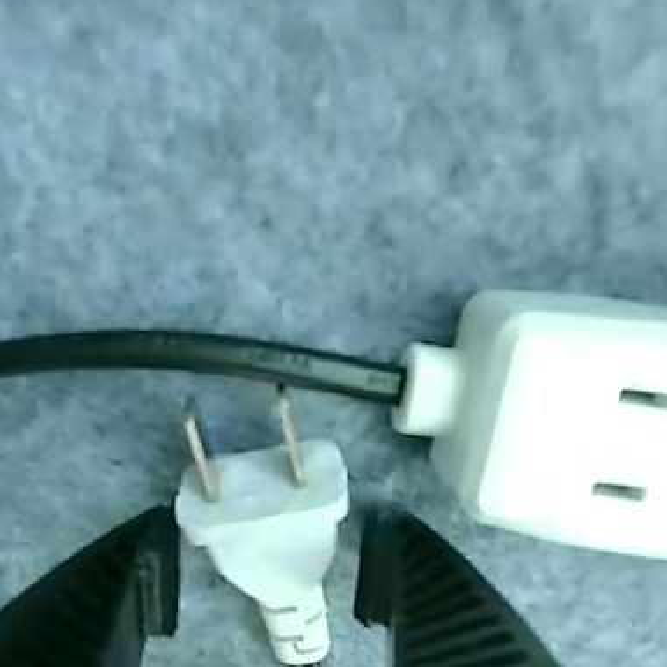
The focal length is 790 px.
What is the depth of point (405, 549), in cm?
11.1
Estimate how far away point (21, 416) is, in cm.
11.7
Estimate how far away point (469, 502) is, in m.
0.099
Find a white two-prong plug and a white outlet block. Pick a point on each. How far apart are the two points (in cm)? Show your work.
White two-prong plug: at (259, 513), depth ≈ 10.6 cm
White outlet block: at (620, 430), depth ≈ 9.4 cm
Difference across the image ≈ 4.4 cm
Depth difference = 10.6 − 9.4 = 1.2 cm
Distance = √(difference across the image² + depth difference²) = √(4.4² + 1.2²) = 4.6 cm
